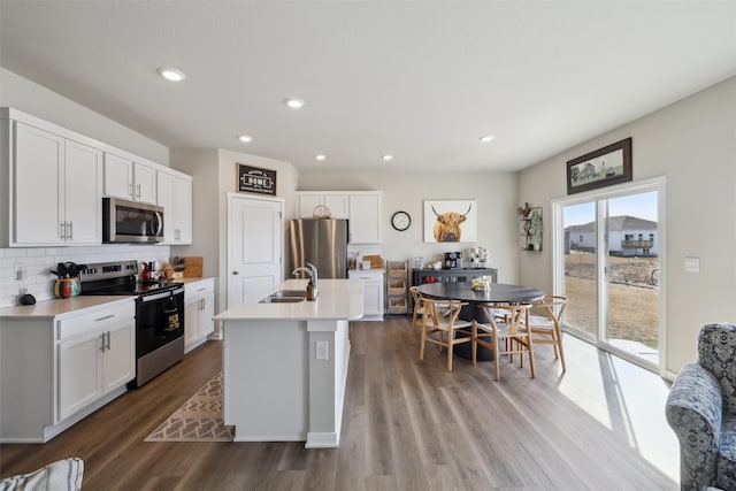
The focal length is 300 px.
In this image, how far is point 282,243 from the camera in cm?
487

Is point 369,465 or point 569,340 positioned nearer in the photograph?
point 369,465

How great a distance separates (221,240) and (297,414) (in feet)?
9.48

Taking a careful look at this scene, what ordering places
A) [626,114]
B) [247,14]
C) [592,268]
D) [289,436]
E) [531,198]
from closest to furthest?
[247,14] < [289,436] < [626,114] < [592,268] < [531,198]

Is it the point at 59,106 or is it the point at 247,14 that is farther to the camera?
the point at 59,106

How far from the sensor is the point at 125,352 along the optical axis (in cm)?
262

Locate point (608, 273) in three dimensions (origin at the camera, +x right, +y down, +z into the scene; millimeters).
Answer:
(3035, 348, 3771)

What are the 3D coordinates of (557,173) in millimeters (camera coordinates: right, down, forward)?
(2891, -1107, 4574)

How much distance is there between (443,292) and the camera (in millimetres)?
3531

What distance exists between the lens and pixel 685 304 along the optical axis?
2.74 m

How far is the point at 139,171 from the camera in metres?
3.23

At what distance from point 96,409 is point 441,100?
3961 mm

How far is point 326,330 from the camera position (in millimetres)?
2016

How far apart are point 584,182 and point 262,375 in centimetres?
444

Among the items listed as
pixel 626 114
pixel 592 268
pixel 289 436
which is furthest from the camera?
pixel 592 268

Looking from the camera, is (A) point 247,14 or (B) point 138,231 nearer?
(A) point 247,14

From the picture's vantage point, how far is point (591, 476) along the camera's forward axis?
175 centimetres

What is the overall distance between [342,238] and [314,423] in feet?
10.6

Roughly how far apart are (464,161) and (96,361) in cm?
504

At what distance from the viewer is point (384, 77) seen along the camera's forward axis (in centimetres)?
238

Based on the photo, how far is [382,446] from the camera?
2.01 meters

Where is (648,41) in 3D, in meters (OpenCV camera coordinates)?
(1.83, -1.33, 1.95)

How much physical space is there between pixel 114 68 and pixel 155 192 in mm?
1536
